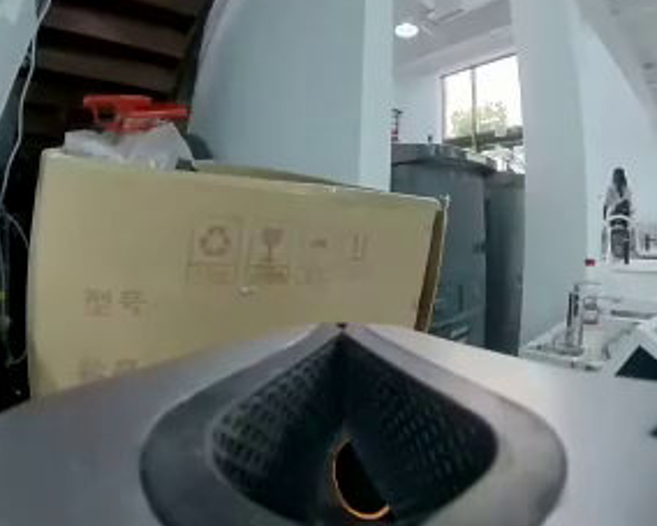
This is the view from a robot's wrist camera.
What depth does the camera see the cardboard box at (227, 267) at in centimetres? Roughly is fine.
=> 37 cm
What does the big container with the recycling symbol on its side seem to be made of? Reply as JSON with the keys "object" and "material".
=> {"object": "box", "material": "cardboard"}
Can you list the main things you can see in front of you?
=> I can see a cardboard box with something red and some clear plastic on top, tall grey cabinet-like units, a window, pale walls and a cluttered white counter.
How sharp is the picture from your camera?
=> It's rather soft and low in detail, with small things in the background looking blurry.
